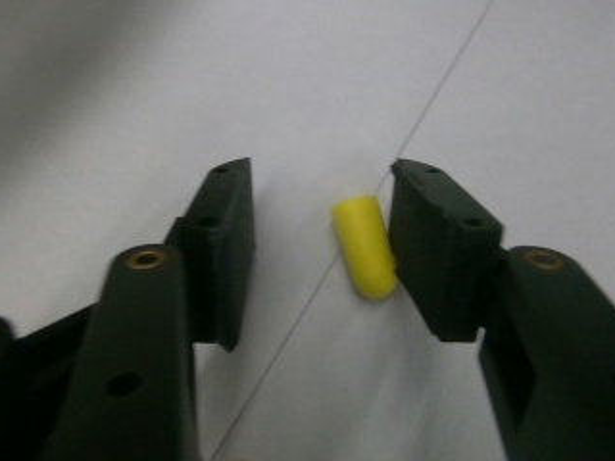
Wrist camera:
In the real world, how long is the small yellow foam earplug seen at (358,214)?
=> Roughly 1.0in.
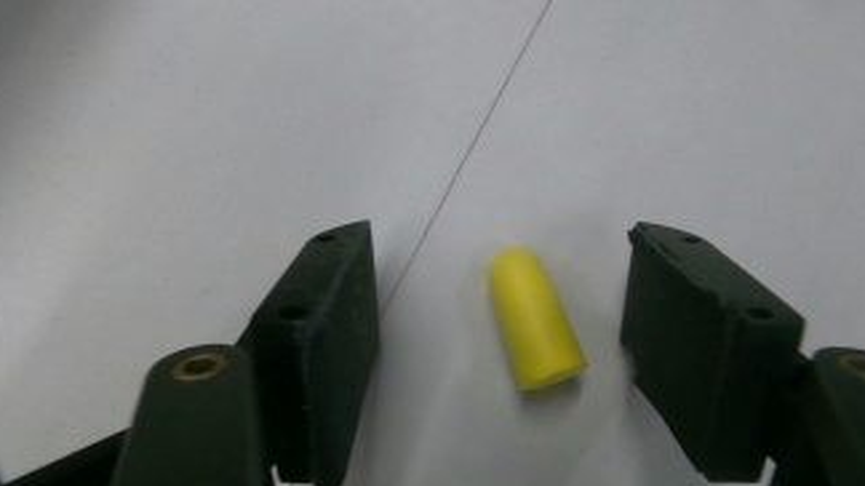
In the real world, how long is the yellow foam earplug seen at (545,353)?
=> Roughly 1.0in.
